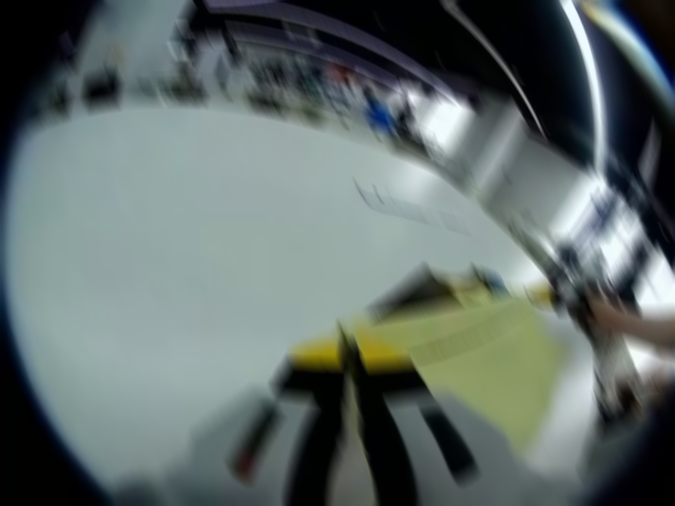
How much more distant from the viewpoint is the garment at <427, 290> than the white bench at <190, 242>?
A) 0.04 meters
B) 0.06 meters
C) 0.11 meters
B

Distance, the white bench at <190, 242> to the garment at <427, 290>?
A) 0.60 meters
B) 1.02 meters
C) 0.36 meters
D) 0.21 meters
D

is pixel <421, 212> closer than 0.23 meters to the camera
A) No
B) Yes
A

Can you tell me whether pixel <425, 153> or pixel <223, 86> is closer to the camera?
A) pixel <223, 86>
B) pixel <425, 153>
A

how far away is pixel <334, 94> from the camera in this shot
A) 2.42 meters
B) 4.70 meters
B

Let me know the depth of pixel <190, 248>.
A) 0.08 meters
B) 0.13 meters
B

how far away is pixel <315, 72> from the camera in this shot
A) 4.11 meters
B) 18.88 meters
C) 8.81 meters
A

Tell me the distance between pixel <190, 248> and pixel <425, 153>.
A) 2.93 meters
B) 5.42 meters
A

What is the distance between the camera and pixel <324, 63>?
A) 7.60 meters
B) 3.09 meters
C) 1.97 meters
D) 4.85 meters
D

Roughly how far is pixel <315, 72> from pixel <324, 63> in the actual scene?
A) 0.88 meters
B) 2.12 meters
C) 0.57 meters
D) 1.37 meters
D

